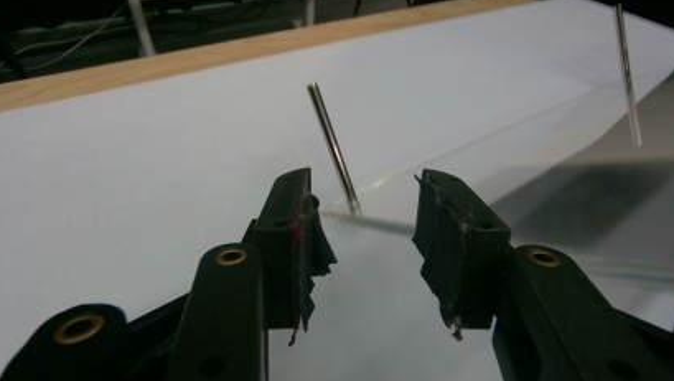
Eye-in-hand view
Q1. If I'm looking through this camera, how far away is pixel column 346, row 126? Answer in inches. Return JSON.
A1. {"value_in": 10.3}

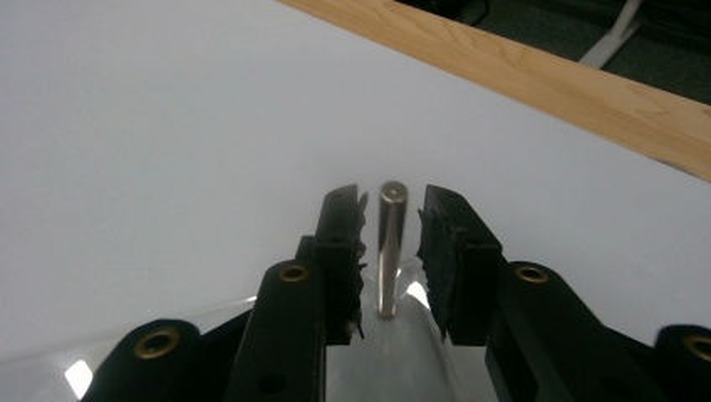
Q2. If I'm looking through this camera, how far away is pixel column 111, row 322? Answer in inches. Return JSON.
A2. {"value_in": 5.3}

